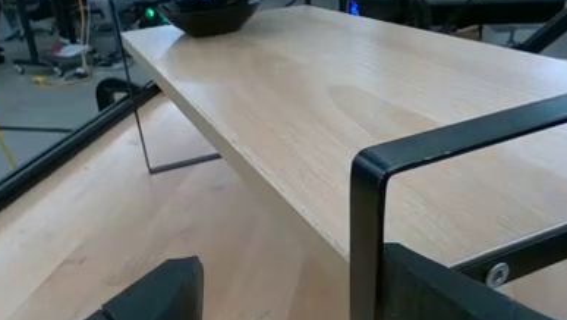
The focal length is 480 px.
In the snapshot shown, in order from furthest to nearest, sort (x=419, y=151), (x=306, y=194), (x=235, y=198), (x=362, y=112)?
(x=235, y=198), (x=362, y=112), (x=306, y=194), (x=419, y=151)

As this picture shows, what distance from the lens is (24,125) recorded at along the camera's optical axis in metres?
2.962

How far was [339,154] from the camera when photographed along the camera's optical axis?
196 millimetres

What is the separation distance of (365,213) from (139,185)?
0.411m

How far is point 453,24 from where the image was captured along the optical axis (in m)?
1.077

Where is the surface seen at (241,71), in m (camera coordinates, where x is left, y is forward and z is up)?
(0.028, 0.307, 0.057)

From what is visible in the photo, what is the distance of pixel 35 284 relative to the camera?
350 millimetres

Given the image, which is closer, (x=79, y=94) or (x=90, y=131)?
(x=90, y=131)

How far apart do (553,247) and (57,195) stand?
1.492 feet

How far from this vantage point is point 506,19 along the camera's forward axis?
1.085m

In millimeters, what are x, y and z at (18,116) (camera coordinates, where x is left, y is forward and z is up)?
(1835, 3140, 301)

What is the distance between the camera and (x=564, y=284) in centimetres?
33.8

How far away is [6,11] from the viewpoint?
361.5cm

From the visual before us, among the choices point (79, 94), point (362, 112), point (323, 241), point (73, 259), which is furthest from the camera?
point (79, 94)

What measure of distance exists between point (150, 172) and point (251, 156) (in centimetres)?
34.0

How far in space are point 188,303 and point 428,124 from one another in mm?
160

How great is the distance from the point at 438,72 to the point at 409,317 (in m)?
0.213

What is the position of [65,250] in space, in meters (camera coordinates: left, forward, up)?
(0.187, 0.388, -0.077)

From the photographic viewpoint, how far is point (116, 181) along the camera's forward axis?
1.634ft

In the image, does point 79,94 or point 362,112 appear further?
point 79,94

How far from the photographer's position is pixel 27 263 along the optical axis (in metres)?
0.373

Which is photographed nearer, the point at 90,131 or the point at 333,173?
the point at 333,173
